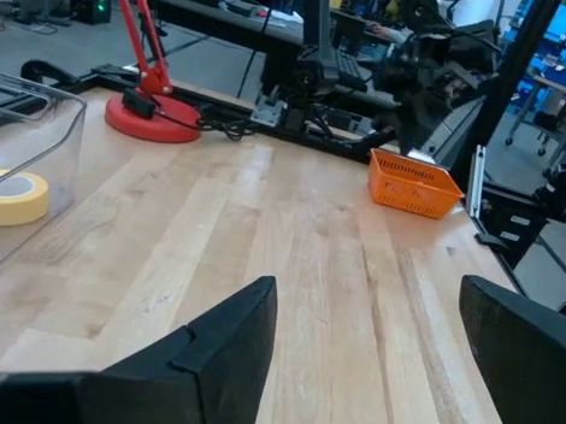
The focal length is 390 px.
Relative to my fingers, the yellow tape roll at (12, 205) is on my left.
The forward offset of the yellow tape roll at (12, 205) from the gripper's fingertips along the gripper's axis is 24 cm.
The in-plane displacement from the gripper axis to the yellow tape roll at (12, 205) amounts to 30 cm to the left and 5 cm down.
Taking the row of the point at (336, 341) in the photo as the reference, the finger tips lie above it.
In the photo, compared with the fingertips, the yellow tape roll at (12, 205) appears higher.
